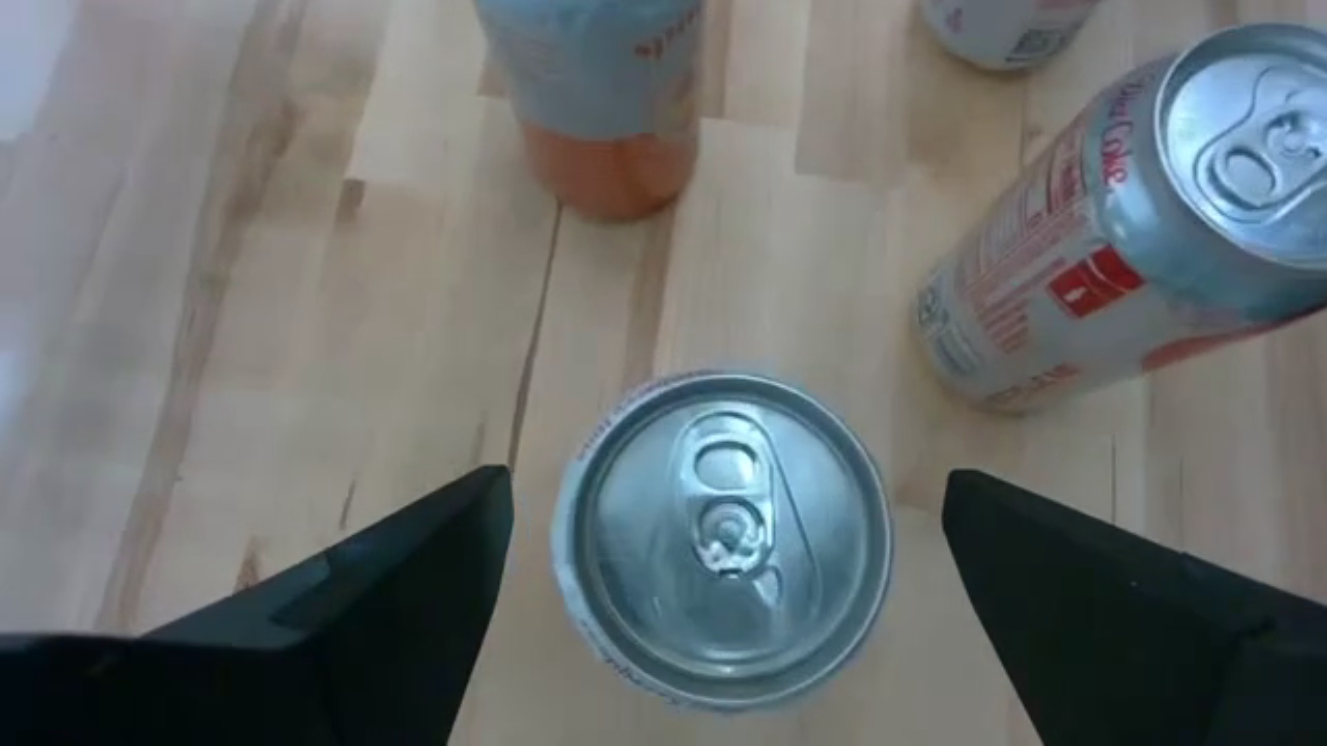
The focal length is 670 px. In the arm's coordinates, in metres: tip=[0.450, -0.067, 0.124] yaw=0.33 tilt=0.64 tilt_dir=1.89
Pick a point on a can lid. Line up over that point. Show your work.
Can lid: at (1240, 112)
Where the gripper would land: (727, 501)
Gap right in the image ≈ 0.101 m
Gap up in the image ≈ 0.074 m
Image right, in the arm's axes = (cos(yaw), sin(yaw)) = (cos(0.33), sin(0.33)) = (0.946, 0.324)
Image up, in the arm's axes = (-sin(yaw), cos(yaw)) = (-0.324, 0.946)
Move = gap right * image right + gap up * image up = 0.101 * (0.946, 0.324) + 0.074 * (-0.324, 0.946) = (0.072, 0.103) m
Target = tip + move = (0.450, -0.067) + (0.072, 0.103) = (0.522, 0.036) m
Distance to move = sqrt(0.072^2 + 0.103^2) = 0.126 m
Lined up to begin with (within 0.02 m)? 0.126 >= 0.02, so no
